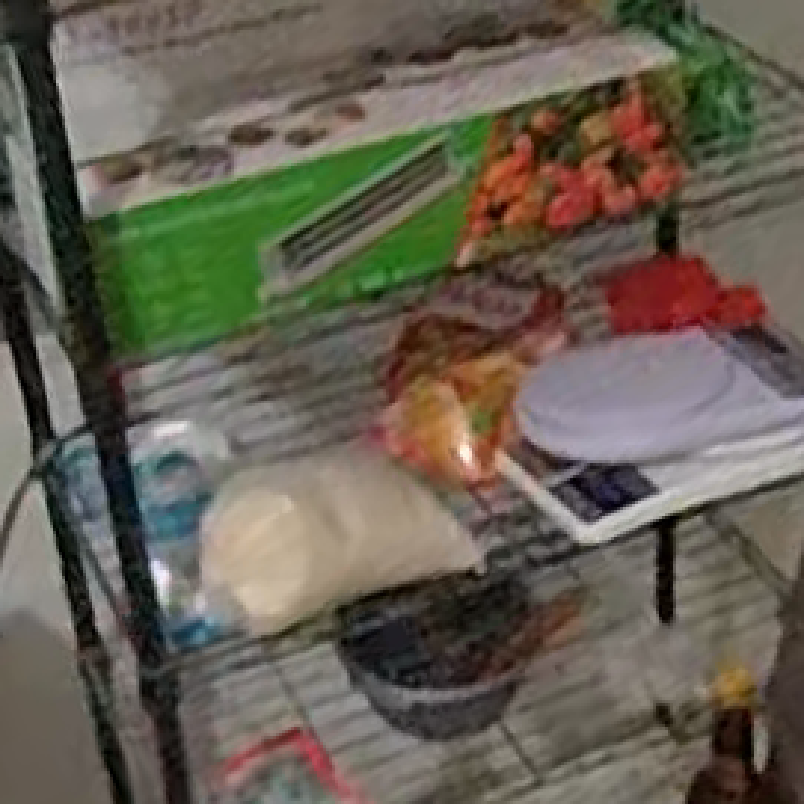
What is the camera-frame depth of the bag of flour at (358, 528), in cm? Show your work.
Edge pixels: (202, 587), (449, 506)
Actual span parallel to the image plane ≈ 16.4 cm
Span in the image = sqrt((449 - 202)^2 + (587 - 506)^2) = 260 px
Focal length ≈ 1840 px
Depth = focal length * actual span / span in the image = 1840 * 16.4 / 260 = 116.1 cm
